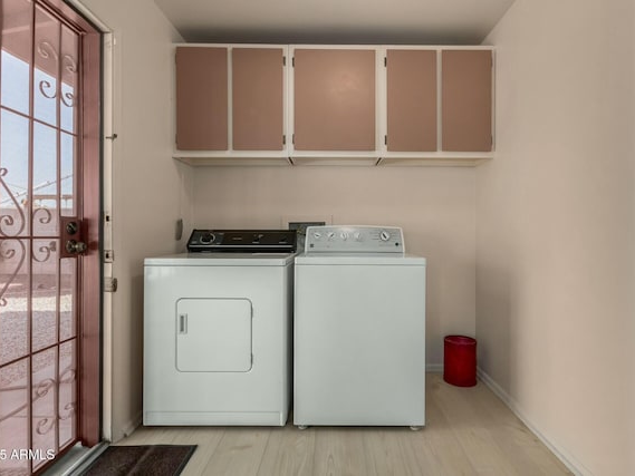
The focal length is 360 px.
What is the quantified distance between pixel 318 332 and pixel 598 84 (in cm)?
162

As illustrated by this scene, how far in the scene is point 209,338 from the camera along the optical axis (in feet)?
6.18

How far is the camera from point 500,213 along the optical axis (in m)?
2.27

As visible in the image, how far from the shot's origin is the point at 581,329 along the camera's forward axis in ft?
4.87

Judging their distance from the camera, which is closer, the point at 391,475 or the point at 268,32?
the point at 391,475

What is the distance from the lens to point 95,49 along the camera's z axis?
172cm

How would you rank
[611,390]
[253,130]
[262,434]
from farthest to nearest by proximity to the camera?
[253,130] → [262,434] → [611,390]

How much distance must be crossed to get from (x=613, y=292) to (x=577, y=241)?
0.28 m

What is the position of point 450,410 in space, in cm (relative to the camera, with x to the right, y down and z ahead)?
(78, 101, 208)

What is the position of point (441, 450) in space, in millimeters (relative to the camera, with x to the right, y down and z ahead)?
(590, 1013, 1699)

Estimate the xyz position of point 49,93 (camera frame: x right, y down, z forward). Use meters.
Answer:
(-1.10, -0.60, 1.54)

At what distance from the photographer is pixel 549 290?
1.73 m

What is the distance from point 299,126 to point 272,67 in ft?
1.36

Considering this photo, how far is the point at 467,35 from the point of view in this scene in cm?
243

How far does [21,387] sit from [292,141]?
1.79 metres

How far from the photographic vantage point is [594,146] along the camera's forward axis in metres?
1.41

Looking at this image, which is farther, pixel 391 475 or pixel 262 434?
pixel 262 434

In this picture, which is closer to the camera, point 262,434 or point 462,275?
point 262,434

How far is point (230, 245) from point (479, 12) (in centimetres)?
213

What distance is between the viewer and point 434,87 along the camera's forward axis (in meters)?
2.31

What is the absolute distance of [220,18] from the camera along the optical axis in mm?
2297

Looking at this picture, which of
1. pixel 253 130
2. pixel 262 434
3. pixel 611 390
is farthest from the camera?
pixel 253 130

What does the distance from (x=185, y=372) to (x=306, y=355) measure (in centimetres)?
63
